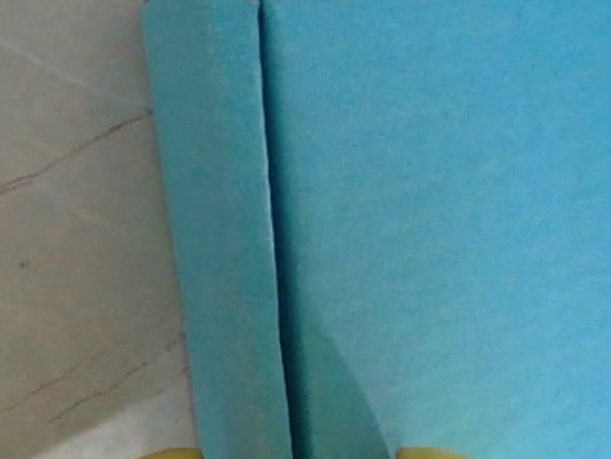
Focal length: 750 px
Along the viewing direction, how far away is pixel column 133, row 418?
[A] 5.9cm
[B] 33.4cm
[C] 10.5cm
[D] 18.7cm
C
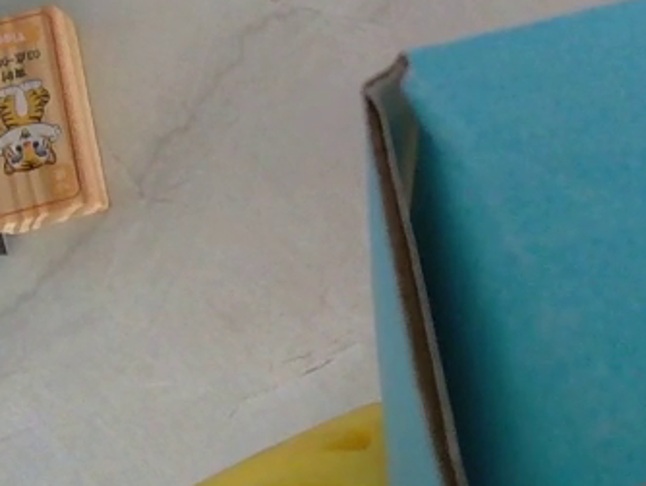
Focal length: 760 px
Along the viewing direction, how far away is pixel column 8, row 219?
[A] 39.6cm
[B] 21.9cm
B
